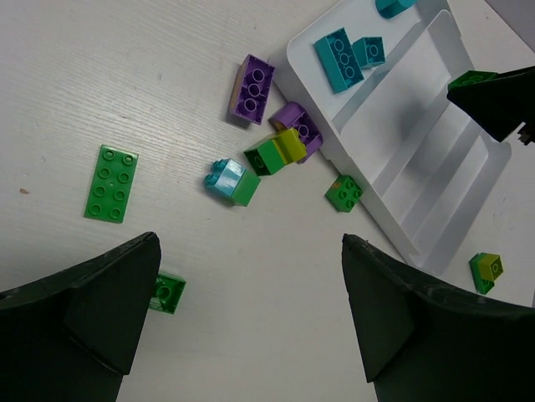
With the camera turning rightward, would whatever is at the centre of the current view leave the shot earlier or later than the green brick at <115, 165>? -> Later.
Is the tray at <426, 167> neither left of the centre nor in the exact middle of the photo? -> Yes.
